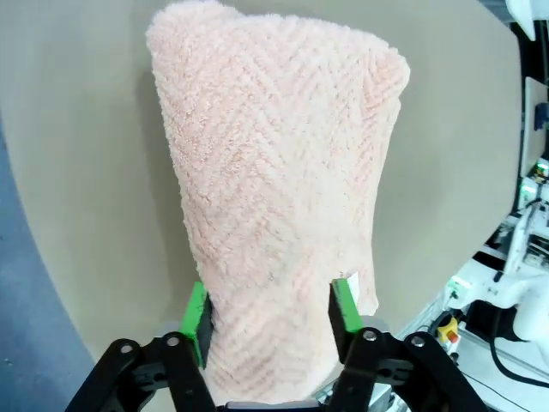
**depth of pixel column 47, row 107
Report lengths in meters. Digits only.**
0.143

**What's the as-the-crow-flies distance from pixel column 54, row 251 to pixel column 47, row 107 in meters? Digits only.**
0.091

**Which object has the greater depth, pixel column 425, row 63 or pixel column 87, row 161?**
pixel column 425, row 63

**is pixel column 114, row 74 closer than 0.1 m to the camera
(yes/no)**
no

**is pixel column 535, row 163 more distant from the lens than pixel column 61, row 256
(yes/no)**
yes

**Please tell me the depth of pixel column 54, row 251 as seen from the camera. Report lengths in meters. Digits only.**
0.166

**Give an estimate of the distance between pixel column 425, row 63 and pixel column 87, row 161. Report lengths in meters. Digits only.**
0.396

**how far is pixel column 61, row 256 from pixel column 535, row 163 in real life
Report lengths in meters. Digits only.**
2.592

